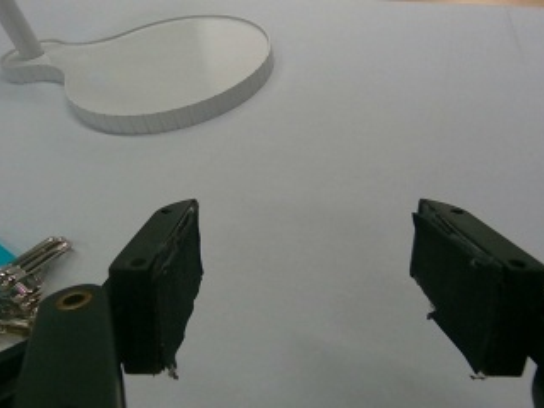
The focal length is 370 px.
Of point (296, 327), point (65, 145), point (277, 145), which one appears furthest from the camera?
point (65, 145)

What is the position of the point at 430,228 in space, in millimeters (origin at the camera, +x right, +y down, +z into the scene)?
(38, 6, 89)

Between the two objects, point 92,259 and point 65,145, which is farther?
point 65,145

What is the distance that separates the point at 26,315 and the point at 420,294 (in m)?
0.169

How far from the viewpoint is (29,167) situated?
0.811 feet

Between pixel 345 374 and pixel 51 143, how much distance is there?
0.247 m

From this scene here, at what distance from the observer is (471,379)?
13.3 cm

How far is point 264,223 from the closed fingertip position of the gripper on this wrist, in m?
0.081

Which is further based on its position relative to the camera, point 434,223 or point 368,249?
point 368,249

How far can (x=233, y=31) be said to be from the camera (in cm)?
32.6

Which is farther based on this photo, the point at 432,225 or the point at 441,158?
the point at 441,158

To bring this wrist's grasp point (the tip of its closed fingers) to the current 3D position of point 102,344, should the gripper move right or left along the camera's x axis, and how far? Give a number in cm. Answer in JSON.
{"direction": "left", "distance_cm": 3.6}

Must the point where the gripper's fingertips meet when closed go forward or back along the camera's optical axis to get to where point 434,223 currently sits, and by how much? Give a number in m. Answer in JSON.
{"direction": "back", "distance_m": 0.024}

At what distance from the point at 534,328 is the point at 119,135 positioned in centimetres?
25.8

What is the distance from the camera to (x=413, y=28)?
0.315 m

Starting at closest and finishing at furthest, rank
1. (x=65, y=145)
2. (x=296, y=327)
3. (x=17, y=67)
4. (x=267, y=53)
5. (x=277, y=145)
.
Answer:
(x=296, y=327) → (x=277, y=145) → (x=65, y=145) → (x=267, y=53) → (x=17, y=67)

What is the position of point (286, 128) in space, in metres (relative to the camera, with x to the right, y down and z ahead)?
(0.010, -0.050, 0.243)

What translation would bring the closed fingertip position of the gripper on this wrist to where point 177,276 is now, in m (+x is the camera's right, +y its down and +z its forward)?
(-0.030, 0.009, -0.033)

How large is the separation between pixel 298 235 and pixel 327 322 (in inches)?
1.84

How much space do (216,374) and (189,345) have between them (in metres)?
0.017

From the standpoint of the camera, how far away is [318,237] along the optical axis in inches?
7.19

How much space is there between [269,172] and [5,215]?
15.8cm

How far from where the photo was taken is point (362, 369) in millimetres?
139

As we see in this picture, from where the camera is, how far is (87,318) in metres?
0.062

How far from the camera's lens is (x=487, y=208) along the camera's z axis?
182mm

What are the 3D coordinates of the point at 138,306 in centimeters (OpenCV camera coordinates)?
(-2.5, 1.9, 6.9)

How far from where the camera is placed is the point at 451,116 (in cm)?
23.2
